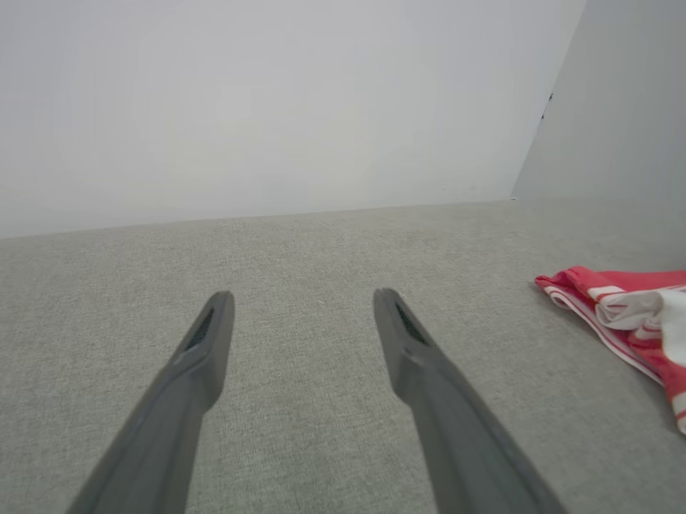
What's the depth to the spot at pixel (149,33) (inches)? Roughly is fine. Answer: 15 in
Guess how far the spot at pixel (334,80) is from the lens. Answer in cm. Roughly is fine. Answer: 51 cm
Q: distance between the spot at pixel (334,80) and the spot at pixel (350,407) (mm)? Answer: 474 mm
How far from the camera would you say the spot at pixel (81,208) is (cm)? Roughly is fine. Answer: 47 cm
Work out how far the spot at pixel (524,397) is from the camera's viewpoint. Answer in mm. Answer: 216 mm
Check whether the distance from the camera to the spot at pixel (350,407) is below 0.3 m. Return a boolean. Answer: True
